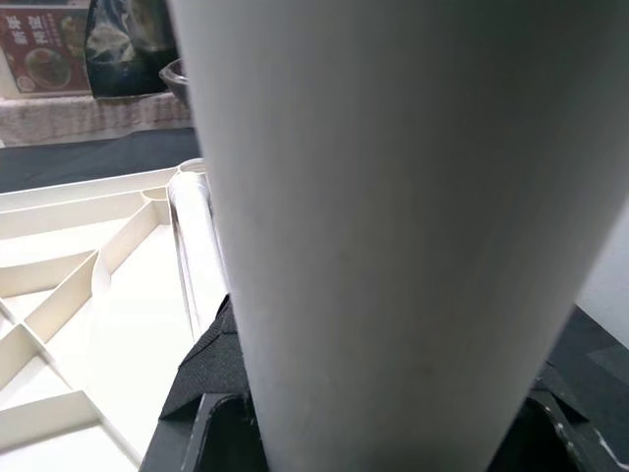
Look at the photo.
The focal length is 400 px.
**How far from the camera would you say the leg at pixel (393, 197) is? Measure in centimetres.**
4.4 cm

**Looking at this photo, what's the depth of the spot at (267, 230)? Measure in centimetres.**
4.8 cm

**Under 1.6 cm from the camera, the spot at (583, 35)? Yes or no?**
No

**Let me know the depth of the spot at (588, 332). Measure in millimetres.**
330 mm

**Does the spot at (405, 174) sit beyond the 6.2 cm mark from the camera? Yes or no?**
No

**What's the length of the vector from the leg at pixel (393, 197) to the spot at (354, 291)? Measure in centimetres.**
1.2 cm

